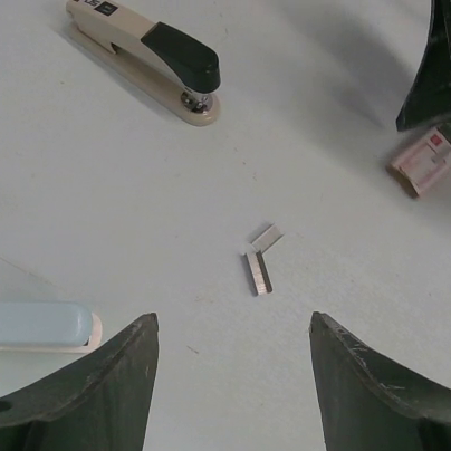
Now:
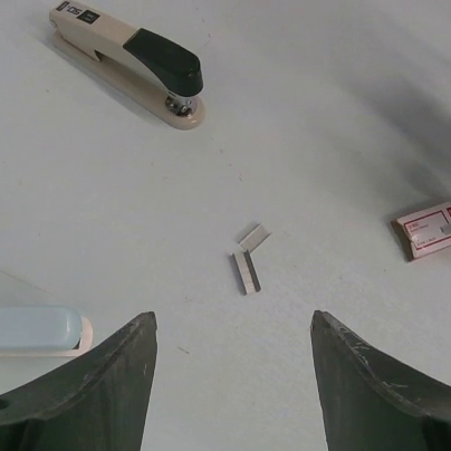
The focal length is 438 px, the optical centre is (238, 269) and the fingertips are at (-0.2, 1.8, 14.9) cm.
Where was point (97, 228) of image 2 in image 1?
[109, 224]
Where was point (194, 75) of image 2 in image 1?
[212, 71]
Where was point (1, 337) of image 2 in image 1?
[11, 332]
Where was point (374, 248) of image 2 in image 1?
[386, 252]
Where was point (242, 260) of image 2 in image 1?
[254, 261]
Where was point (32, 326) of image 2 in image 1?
[43, 322]
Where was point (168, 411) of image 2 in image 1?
[175, 411]
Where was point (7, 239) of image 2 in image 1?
[19, 232]
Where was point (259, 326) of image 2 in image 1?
[269, 328]
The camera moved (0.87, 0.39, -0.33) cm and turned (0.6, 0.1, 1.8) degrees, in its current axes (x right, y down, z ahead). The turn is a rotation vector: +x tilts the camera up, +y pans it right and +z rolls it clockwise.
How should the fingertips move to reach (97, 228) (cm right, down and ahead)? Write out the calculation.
Same point in image 1: (109, 224)
Lens distortion: small
Without the rotation = (109, 224) rotated by (-0.6, -0.1, -1.8) degrees = (107, 233)
Shift in x = 107 - 97 = 10 px
Pixels from centre = 107 - 238 = -131 px
Depth = (focal length * move right - pixels from centre * move ahead) / shift = (438 * 0.87 - (-131) * (-0.33)) / 10 = (381.06 - 43.23) / 10 = 337.83 / 10 = 33.8 cm
Right of the camera = (x - centre x) * depth / focal length = (97 - 238) * 33.8 / 438 = -10.9 cm
Down from the camera = (y - centre y) * depth / focal length = (228 - 269) * 33.8 / 438 = -3.2 cm
Offset = (right, down, depth) - fingertips = (-10.9, -3.2, 33.8) - (-0.2, 1.8, 14.9) = (-10.7, -5.0, 18.9) cm
Between the fingers? no
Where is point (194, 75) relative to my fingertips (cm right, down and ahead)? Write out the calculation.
Same point in image 1: (212, 71)
Lens distortion: small
Without the rotation = (212, 71) rotated by (-0.6, -0.1, -1.8) degrees = (205, 77)
Shift in x = 205 - 194 = 11 px
Pixels from centre = 205 - 238 = -33 px
Depth = (focal length * move right - pixels from centre * move ahead) / shift = (438 * 0.87 - (-33) * (-0.33)) / 11 = (381.06 - 10.89) / 11 = 370.17 / 11 = 33.7 cm
Right of the camera = (x - centre x) * depth / focal length = (194 - 238) * 33.7 / 438 = -3.4 cm
Down from the camera = (y - centre y) * depth / focal length = (75 - 269) * 33.7 / 438 = -14.9 cm
Offset = (right, down, depth) - fingertips = (-3.4, -14.9, 33.7) - (-0.2, 1.8, 14.9) = (-3.2, -16.7, 18.8) cm
Between the fingers? no
